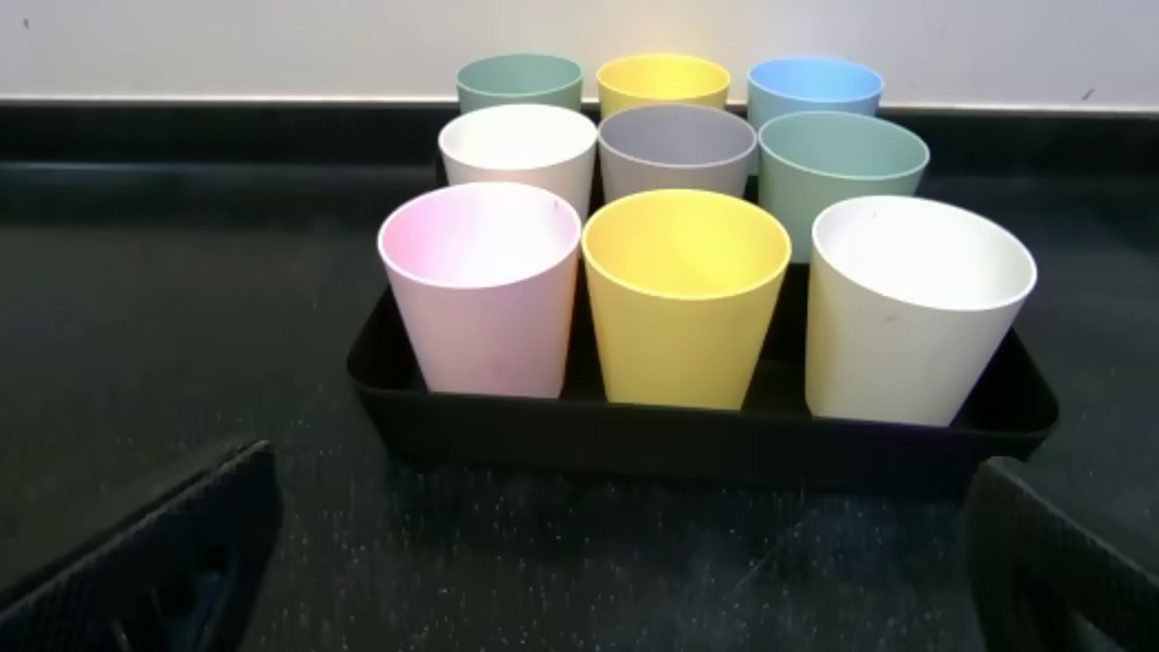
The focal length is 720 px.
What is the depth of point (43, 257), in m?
0.432
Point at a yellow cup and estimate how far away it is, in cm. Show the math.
Location: (684, 245)
Edges: (677, 403), (690, 190)
Apparent size = sqrt((690 - 677)^2 + (403 - 190)^2) = 213 px
Physical size ≈ 8.9 cm
Distance from the camera = focal length * physical size / apparent size = 720 * 8.9 / 213 = 30.1 cm
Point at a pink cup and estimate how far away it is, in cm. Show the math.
Location: (477, 243)
Edges: (470, 393), (482, 184)
Apparent size = sqrt((482 - 470)^2 + (393 - 184)^2) = 209 px
Physical size ≈ 8.6 cm
Distance from the camera = focal length * physical size / apparent size = 720 * 8.6 / 209 = 29.6 cm
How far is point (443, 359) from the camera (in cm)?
27.2
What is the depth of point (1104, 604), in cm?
6.3
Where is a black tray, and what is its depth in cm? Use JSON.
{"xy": [764, 446], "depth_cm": 27.3}
